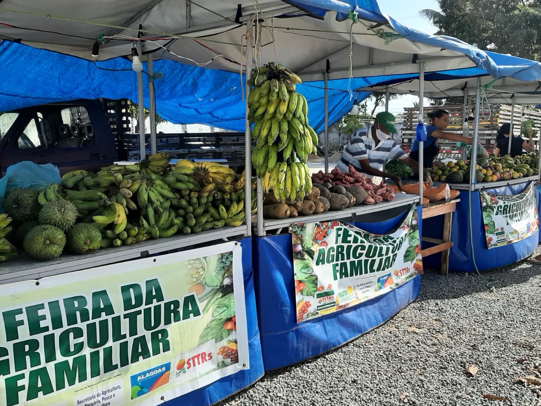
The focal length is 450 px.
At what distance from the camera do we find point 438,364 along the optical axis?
154 inches

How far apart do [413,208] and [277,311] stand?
2329mm

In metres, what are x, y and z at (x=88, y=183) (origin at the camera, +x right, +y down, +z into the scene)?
(-1.34, -0.14, 3.37)

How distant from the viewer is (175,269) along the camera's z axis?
3.08 metres

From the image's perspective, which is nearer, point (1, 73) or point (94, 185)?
point (94, 185)

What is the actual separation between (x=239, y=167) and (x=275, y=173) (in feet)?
5.70

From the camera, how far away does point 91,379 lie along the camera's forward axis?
8.81 feet

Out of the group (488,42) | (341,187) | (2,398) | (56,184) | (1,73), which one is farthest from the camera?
(488,42)

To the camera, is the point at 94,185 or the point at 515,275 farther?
the point at 515,275

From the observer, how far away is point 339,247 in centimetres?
418

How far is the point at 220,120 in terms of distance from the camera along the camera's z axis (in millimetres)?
9772

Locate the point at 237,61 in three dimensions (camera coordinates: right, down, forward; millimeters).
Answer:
(-408, -1752, 5662)

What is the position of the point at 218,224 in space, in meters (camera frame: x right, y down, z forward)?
(-0.40, 0.17, 3.52)

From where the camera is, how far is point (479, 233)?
630 cm

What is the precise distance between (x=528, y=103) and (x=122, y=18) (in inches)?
415

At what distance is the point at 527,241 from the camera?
6.99m

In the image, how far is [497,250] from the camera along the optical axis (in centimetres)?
645

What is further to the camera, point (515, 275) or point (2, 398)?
point (515, 275)

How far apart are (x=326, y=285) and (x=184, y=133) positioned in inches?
274

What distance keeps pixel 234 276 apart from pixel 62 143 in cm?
456

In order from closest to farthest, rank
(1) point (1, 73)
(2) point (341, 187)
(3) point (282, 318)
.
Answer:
(3) point (282, 318), (2) point (341, 187), (1) point (1, 73)

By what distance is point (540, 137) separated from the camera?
813 centimetres

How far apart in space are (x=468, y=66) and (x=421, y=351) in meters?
3.10
